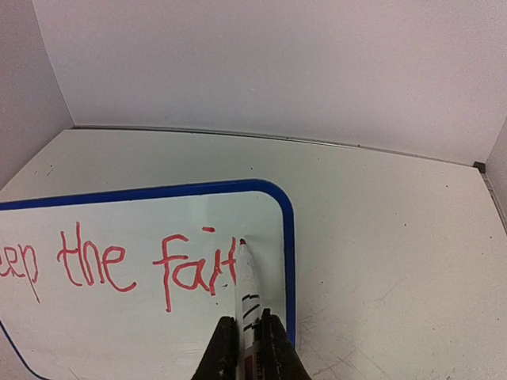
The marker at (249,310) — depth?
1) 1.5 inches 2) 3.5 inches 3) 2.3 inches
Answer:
2)
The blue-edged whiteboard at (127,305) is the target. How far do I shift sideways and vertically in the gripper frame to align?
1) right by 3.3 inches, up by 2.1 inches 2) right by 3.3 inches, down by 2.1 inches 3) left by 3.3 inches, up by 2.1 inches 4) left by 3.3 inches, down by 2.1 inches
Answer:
4)
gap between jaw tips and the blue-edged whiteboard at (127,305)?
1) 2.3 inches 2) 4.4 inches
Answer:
2)
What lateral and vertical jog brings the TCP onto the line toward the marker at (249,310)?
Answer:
left by 0.1 inches, up by 0.4 inches
